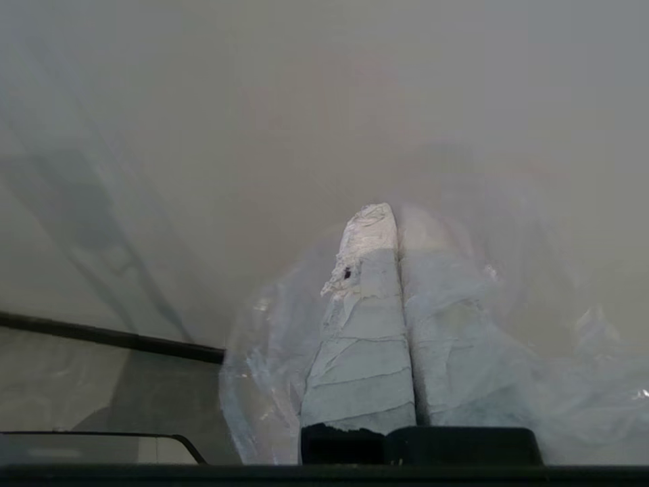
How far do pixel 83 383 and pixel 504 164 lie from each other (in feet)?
2.750

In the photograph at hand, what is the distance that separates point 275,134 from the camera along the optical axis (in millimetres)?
408

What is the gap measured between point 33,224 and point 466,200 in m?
0.573

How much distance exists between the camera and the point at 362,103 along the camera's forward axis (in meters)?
0.362

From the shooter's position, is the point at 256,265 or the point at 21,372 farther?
the point at 21,372

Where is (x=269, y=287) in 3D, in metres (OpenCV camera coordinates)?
(-0.076, 0.062, 0.617)

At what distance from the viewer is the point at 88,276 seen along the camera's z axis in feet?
2.314

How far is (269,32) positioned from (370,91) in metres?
0.090

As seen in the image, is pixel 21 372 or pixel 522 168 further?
pixel 21 372

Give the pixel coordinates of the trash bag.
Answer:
[571,379]

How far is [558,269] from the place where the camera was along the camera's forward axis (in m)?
0.461

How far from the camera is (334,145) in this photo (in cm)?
40.2

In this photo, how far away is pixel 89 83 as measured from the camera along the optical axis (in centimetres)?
41.0

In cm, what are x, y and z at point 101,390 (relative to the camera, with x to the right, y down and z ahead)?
(-41.2, 27.2, 83.2)

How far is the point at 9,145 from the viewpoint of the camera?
50.0 centimetres

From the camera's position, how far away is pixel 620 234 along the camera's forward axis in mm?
408

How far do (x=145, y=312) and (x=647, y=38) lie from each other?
76.8cm
